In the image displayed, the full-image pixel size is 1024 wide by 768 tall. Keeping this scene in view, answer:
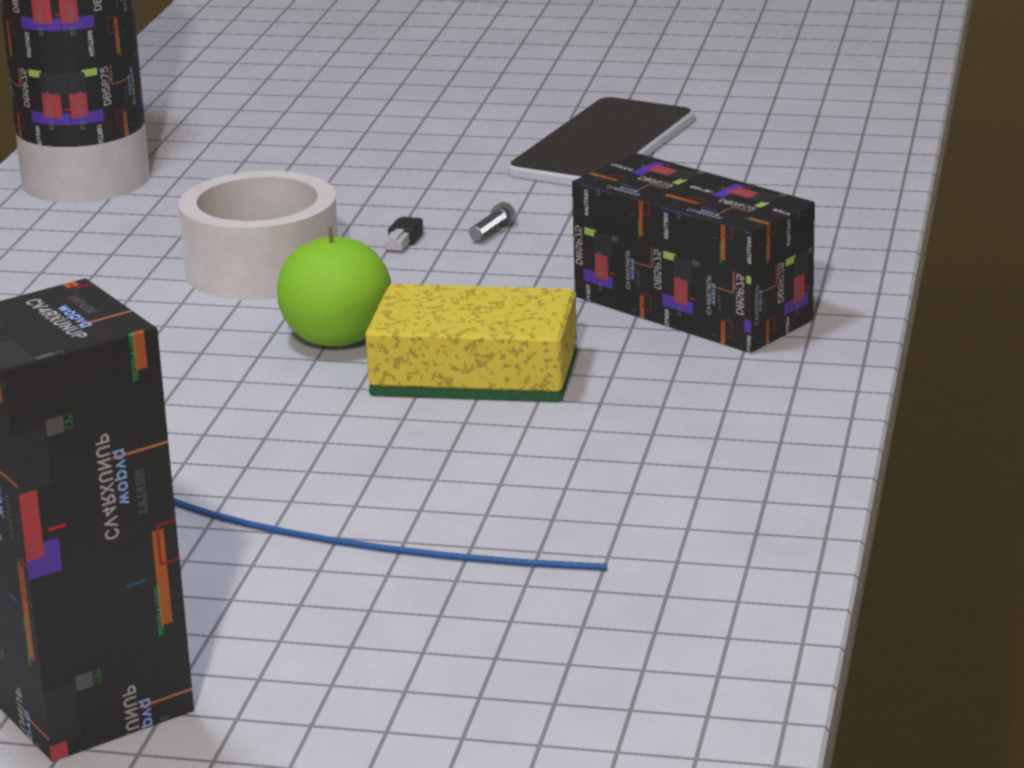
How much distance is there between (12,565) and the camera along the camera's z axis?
1184 millimetres

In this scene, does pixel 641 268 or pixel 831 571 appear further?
pixel 641 268

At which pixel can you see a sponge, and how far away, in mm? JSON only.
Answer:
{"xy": [472, 343], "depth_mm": 1522}

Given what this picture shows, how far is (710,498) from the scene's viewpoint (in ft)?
4.66

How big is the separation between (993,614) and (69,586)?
68.57 inches

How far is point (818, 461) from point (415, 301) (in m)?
0.26

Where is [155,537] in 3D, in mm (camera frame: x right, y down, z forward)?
(-157, 68, 1200)

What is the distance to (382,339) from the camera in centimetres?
152.9

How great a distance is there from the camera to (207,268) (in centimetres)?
168.0

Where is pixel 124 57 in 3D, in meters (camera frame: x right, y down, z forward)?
(-0.259, -0.218, 1.820)

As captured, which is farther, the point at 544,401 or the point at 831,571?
the point at 544,401

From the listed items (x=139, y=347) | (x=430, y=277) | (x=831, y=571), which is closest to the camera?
(x=139, y=347)

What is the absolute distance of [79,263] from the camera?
1742 millimetres

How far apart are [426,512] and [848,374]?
28.2 cm

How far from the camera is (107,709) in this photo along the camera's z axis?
121.8cm

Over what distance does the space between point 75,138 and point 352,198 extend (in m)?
0.19

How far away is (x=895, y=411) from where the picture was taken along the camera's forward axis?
1559mm

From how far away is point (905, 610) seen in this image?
2.79 meters
